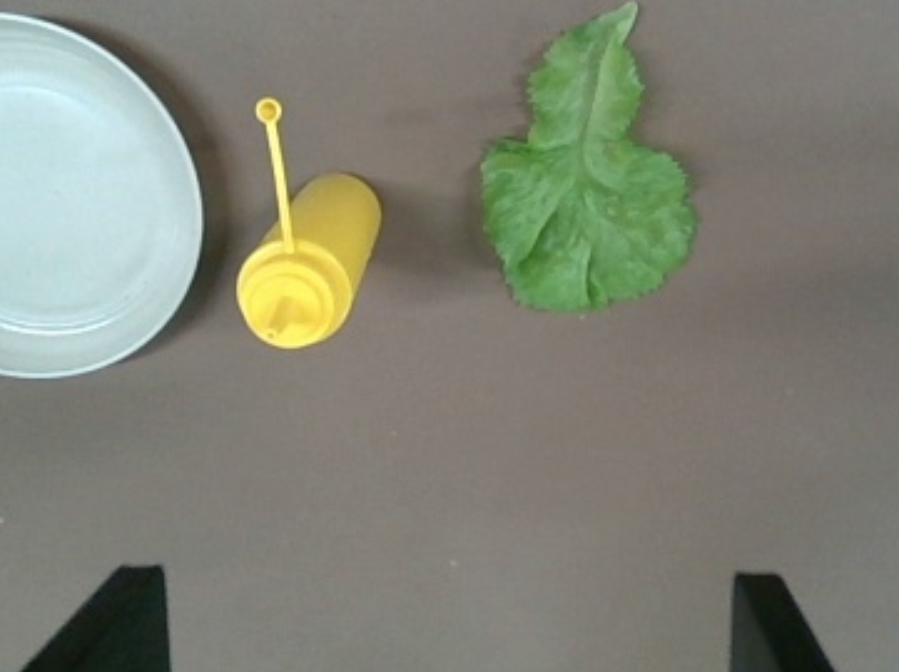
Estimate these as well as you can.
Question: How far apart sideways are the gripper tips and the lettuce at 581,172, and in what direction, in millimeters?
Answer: Right by 46 millimeters

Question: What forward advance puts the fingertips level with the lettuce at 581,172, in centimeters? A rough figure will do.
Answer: Approx. 36 centimeters

